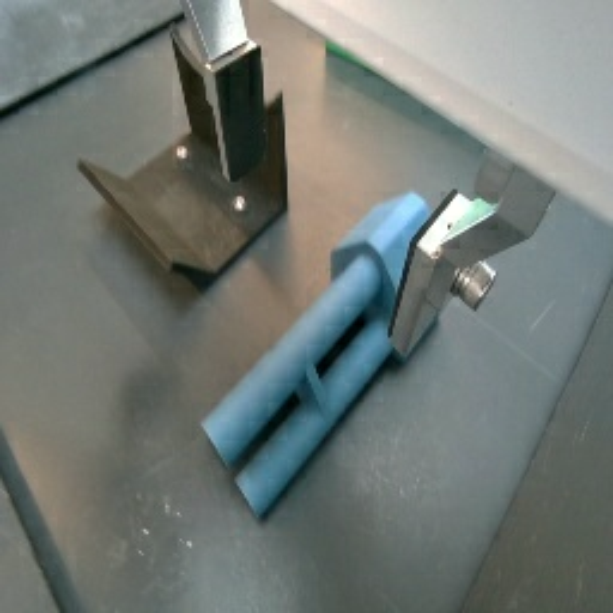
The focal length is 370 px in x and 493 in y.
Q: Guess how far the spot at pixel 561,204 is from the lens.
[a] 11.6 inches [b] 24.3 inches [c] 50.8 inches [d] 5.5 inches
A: a
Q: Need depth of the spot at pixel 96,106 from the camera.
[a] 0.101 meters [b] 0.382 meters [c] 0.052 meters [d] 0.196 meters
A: b
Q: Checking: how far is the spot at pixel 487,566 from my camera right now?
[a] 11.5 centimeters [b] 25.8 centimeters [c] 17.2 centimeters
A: c
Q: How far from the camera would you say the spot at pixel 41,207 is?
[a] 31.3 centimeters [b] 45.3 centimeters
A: a
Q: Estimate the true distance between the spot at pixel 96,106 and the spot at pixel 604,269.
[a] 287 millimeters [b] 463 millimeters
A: b
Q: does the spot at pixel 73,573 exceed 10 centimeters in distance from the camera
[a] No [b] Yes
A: b
